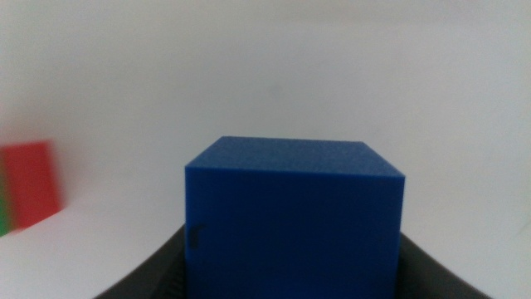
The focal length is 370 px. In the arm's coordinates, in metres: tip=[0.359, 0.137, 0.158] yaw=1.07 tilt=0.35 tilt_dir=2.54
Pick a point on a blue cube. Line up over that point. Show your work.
Blue cube: pixel (289, 224)
Spot straight below the gripper: (283, 252)
Gap right in the image ≈ 0.000 m
Gap up in the image ≈ 0.014 m
Image right, in the arm's axes = (cos(yaw), sin(yaw)) = (cos(1.07), sin(1.07)) = (0.480, 0.877)
Image up, in the arm's axes = (-sin(yaw), cos(yaw)) = (-0.877, 0.480)
Move = gap right × image right + gap up × image up = 0.000 × (0.480, 0.877) + 0.014 × (-0.877, 0.480) = (-0.012, 0.007) m
New position = tip + move = (0.359, 0.137) + (-0.012, 0.007) = (0.347, 0.144) m
Distance to move = √((-0.012)² + 0.007²) = 0.014 m
Lined up already (within 0.02 m)? 0.014 < 0.02, so yes
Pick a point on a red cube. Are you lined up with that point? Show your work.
Red cube: pixel (31, 183)
Spot straight below the gripper: (283, 252)
Gap right in the image ≈ -0.146 m
Gap up in the image ≈ 0.013 m
Image right, in the arm's axes = (cos(yaw), sin(yaw)) = (cos(1.07), sin(1.07)) = (0.480, 0.877)
Image up, in the arm's axes = (-sin(yaw), cos(yaw)) = (-0.877, 0.480)
Move = gap right × image right + gap up × image up = -0.146 × (0.480, 0.877) + 0.013 × (-0.877, 0.480) = (-0.081, -0.122) m
New position = tip + move = (0.359, 0.137) + (-0.081, -0.122) = (0.278, 0.015) m
Distance to move = √((-0.081)² + (-0.122)²) = 0.146 m
Lined up (within 0.02 m)? 0.146 ≥ 0.02, so no
